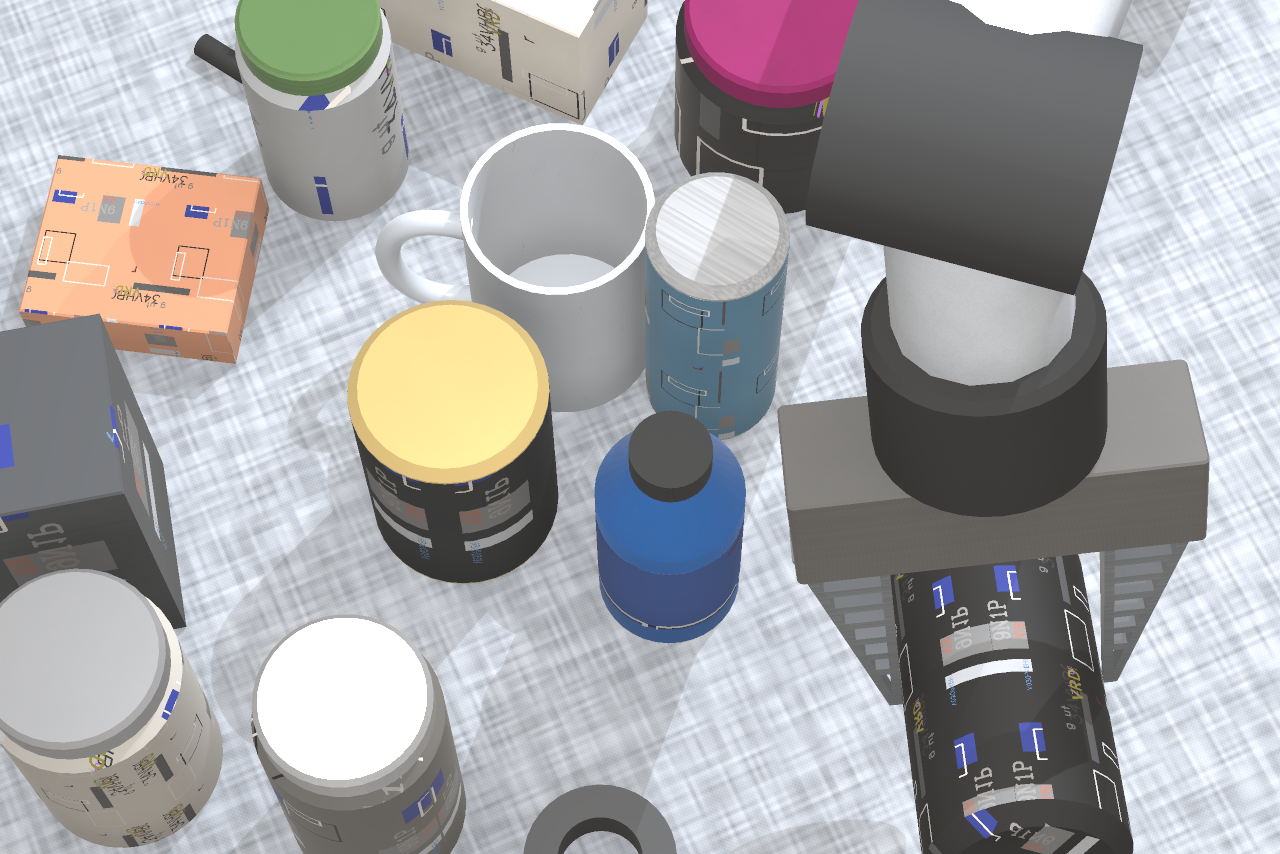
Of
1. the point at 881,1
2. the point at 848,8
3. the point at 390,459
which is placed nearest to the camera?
the point at 881,1

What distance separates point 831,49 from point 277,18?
21.5 centimetres

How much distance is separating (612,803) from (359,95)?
0.953ft

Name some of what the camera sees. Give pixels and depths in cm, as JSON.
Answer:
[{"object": "can", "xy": [456, 439], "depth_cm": 96.7}]

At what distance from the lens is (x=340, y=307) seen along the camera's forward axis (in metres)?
1.112

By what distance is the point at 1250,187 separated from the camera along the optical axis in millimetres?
1133

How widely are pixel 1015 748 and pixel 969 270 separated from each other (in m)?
0.197

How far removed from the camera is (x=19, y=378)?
0.947 m

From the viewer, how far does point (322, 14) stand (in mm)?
1034

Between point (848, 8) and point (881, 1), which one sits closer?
point (881, 1)

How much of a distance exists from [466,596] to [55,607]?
0.617 feet

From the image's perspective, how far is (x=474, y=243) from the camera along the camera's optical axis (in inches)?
39.54

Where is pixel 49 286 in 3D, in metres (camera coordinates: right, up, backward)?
(-0.240, 0.057, -1.085)

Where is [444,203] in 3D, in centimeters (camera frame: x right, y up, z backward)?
(-8.3, 9.5, -113.2)

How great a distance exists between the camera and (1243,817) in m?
1.021

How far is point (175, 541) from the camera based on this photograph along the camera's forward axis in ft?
3.508

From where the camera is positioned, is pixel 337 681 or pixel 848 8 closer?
pixel 337 681

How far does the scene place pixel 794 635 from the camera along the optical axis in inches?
41.41
